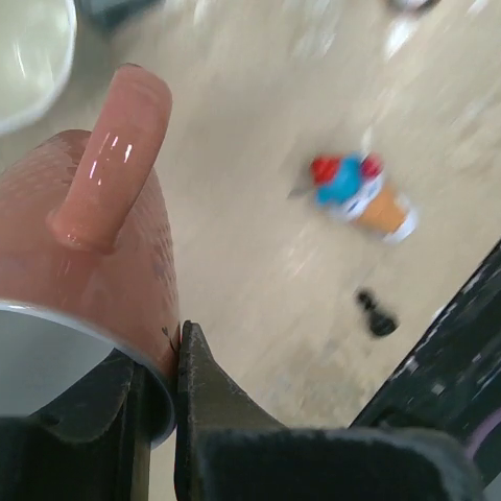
(1) If the column index for the pink mug were accidentally copied from the black chess pawn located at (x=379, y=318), would it be too small or too large, with columns numbered left to right?
a: too small b: too large
Solution: b
(2) For a time-of-flight sensor at the lens, would the ice-cream toy or the handle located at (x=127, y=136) return its echo earlier? Pick the ice-cream toy or the handle.
a: the ice-cream toy b: the handle
Solution: b
(3) If the picture were rotated 90 degrees to the right, would the black chess pawn sit below or above the handle?
a: below b: above
Solution: a
(4) Does the ice-cream toy need a smaller clear spot on the shelf than the handle before the robot sets it down?
a: yes b: no
Solution: b
(5) If the handle were slid straight toward the ice-cream toy, would it move left or right across the image?
a: left b: right
Solution: b
(6) If the ice-cream toy should be pushed away from the pink mug, do the fingers go on its left or right side in the camera image?
a: right b: left
Solution: b
